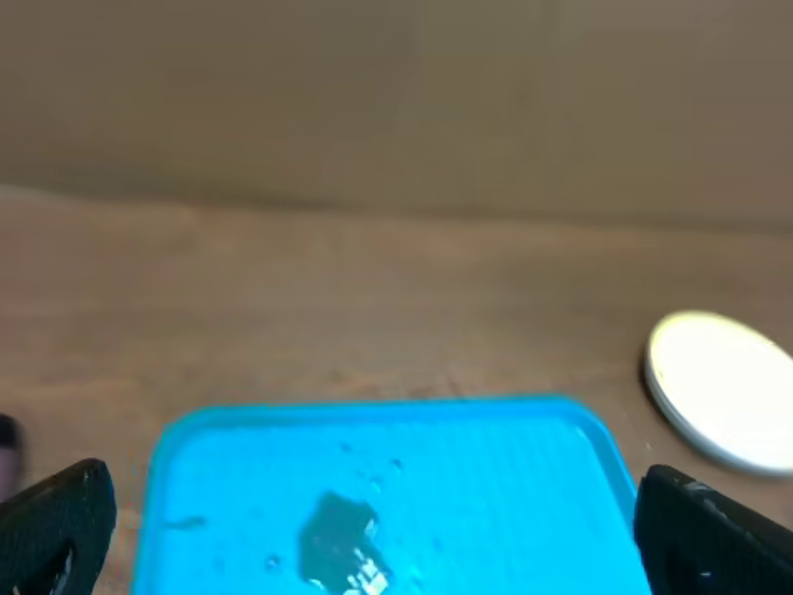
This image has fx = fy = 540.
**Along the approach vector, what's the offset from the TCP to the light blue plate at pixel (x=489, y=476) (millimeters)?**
285 mm.

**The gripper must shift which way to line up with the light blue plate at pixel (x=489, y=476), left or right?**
Right.

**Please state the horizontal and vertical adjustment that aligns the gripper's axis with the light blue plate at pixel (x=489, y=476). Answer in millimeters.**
Right: 102 mm and down: 277 mm.

